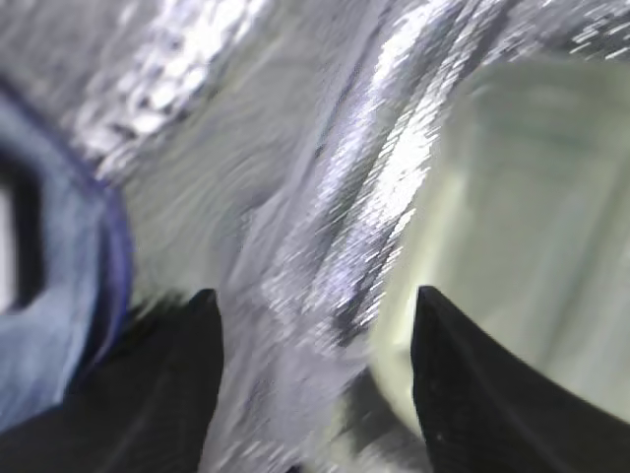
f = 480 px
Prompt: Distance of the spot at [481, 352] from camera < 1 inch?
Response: no

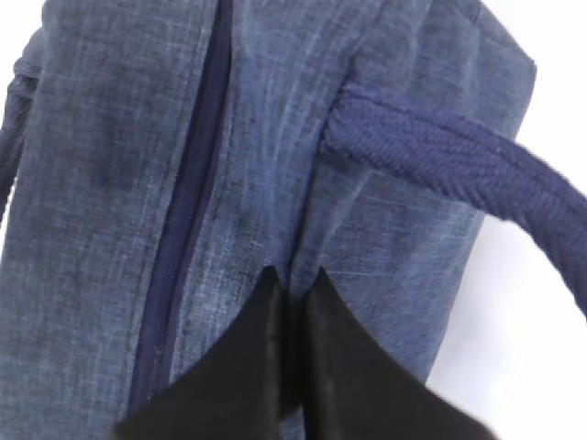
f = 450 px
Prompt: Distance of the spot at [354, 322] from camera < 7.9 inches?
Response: yes

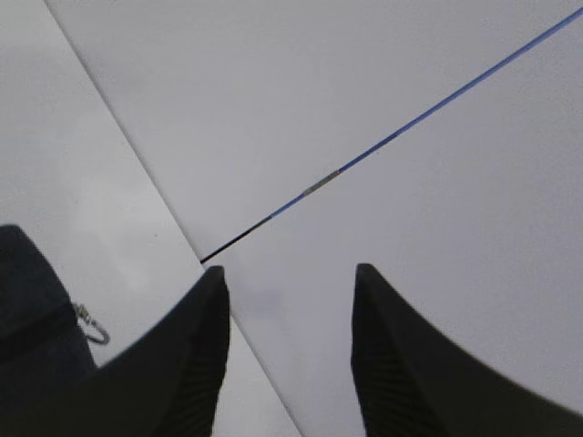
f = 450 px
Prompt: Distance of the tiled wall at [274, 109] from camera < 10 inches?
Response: no

